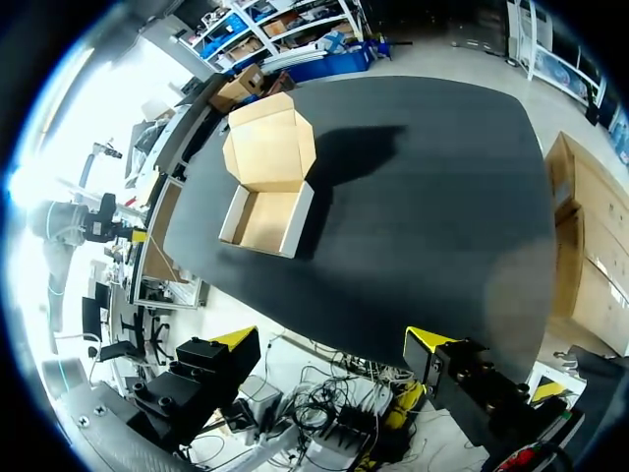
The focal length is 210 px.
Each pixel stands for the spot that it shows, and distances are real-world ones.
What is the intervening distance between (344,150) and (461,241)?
0.298m

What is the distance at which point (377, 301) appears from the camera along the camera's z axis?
313 millimetres

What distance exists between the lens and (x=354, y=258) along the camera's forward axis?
13.60 inches

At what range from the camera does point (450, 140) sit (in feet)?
1.058

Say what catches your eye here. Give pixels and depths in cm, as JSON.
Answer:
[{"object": "box", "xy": [265, 218], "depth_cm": 44.5}]

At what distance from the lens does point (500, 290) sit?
0.237m

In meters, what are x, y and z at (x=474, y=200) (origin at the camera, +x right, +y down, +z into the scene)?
(0.249, -0.089, 0.284)

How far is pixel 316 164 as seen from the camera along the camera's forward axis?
1.407ft

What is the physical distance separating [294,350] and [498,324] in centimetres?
103.1

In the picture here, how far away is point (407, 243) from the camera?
31.6 centimetres

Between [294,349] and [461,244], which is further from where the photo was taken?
[294,349]

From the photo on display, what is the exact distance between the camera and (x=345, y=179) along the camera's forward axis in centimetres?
39.0

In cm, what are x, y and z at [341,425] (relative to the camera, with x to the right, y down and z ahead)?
(6.4, 90.7, 80.3)

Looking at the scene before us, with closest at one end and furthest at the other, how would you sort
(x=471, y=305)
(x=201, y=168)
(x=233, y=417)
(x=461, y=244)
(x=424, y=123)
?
1. (x=471, y=305)
2. (x=461, y=244)
3. (x=424, y=123)
4. (x=201, y=168)
5. (x=233, y=417)

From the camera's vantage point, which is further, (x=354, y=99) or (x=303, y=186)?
(x=354, y=99)

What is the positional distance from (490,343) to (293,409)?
42.89 inches

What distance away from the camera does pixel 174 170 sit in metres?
1.560

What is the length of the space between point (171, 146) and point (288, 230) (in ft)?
6.665
